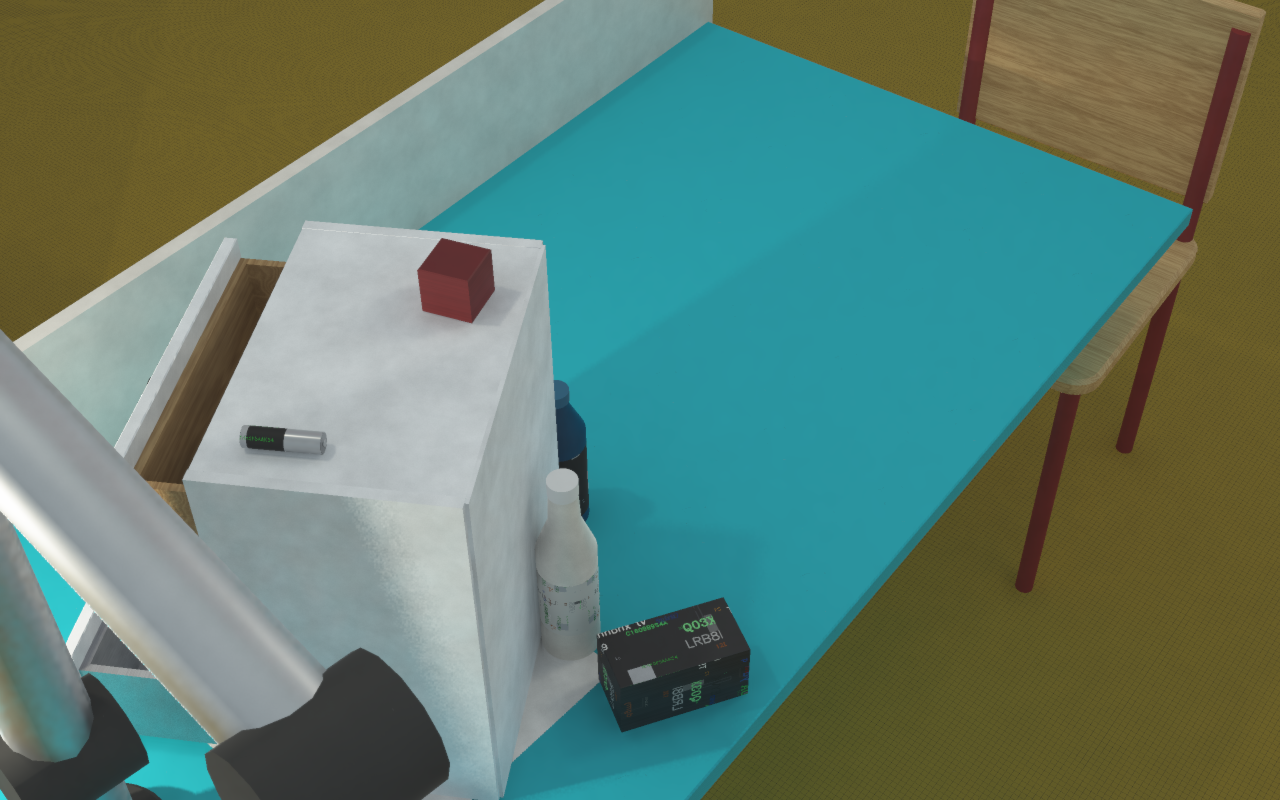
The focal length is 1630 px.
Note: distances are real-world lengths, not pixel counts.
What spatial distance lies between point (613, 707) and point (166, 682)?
2.328 feet

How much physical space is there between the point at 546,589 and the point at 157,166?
7.175 feet

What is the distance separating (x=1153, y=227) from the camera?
7.000 feet

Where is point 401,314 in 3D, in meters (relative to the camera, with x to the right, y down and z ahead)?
(-0.205, -0.073, 1.400)

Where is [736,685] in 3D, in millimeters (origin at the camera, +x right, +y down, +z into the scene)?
(94, 278, 1584)

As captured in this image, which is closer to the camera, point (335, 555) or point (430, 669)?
point (335, 555)

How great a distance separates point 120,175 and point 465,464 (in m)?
2.40

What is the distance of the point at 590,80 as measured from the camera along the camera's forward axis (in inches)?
91.34

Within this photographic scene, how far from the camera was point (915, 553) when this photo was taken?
8.667ft

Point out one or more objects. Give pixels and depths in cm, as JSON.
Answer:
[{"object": "bottle", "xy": [567, 573], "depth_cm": 154.0}, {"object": "cube", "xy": [456, 280], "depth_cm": 136.1}]

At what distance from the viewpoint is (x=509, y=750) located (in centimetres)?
152.8

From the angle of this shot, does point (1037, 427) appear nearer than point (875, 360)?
No

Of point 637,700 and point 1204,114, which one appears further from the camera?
point 1204,114

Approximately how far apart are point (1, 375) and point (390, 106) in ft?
3.63

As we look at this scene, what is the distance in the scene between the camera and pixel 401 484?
125.5 centimetres

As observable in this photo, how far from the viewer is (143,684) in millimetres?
1498

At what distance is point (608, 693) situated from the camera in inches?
62.34

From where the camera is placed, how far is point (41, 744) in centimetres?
129.6
